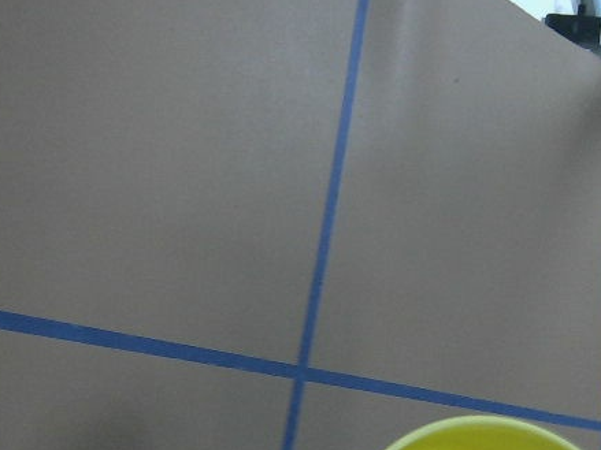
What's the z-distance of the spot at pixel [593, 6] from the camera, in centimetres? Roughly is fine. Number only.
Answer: 92
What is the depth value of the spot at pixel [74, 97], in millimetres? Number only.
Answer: 390
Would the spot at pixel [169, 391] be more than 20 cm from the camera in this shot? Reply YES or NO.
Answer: YES
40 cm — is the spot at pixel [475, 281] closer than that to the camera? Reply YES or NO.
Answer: NO
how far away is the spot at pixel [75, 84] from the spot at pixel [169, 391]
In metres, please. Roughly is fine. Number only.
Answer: 0.20
